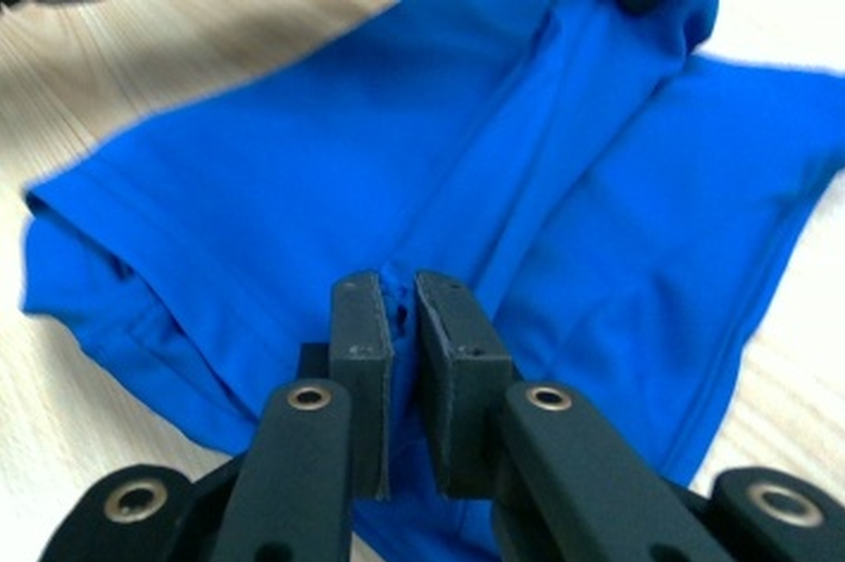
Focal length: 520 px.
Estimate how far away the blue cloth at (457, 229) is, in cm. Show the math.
True size ≈ 17.9 cm
Edge pixels: (217, 95), (732, 383)
Size in the image = √((732 - 217)² + (383 - 95)²) = 590 px
Depth = focal length · true size / size in the image = 520 · 17.9 / 590 = 15.8 cm
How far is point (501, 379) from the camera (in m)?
0.075
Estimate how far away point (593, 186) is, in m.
0.148
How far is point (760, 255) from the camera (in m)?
0.128
